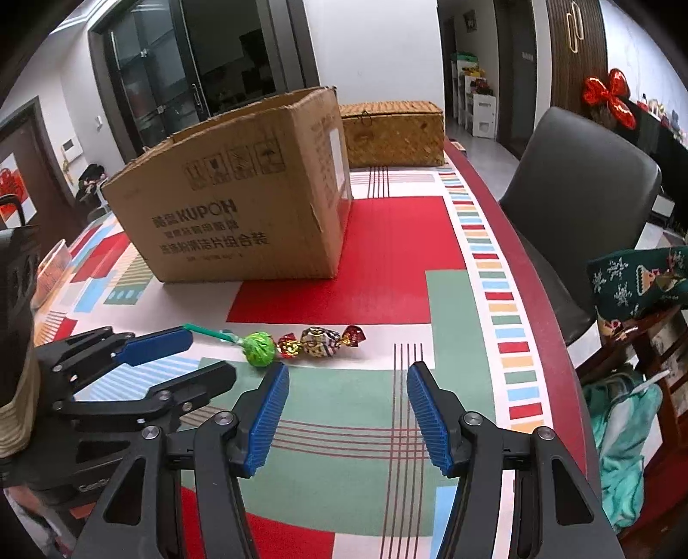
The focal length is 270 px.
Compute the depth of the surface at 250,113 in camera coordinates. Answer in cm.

approx. 23.9 centimeters

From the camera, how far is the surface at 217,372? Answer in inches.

approx. 5.0 inches

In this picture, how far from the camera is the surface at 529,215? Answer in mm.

approx. 543 millimeters

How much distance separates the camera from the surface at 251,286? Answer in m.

approx. 0.249 meters

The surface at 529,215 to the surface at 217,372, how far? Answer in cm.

approx. 72.5 centimeters

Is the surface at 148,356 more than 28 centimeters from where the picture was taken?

no

